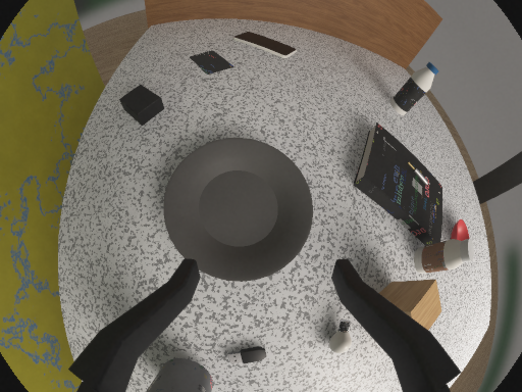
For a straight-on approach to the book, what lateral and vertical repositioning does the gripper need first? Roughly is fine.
20 cm right and 0 cm up in the end effector's frame.
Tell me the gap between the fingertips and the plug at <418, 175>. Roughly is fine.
Around 30 cm, I'd say.
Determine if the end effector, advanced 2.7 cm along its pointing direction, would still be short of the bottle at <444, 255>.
Yes.
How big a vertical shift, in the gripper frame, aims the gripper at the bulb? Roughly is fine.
12 cm down relative to the gripper axis.
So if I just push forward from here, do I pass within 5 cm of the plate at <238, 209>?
Yes.
